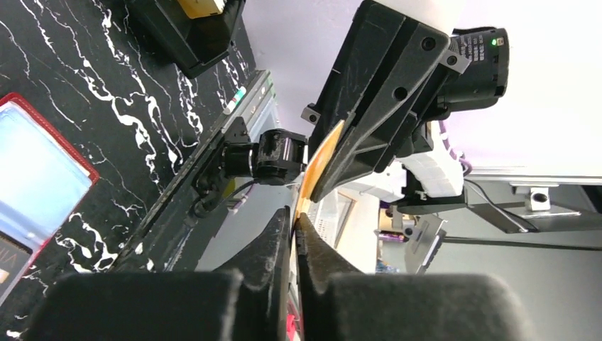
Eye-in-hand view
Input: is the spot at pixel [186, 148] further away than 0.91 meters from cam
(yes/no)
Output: No.
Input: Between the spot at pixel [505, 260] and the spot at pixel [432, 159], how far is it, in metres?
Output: 3.306 meters.
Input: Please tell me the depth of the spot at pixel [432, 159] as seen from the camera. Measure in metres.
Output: 0.399 meters.
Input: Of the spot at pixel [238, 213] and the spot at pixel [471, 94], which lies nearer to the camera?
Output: The spot at pixel [471, 94].
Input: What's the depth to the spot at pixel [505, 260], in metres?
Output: 2.977 meters.
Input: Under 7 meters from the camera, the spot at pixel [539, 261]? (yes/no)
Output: Yes.
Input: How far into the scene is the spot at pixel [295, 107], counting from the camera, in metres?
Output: 0.790 meters.
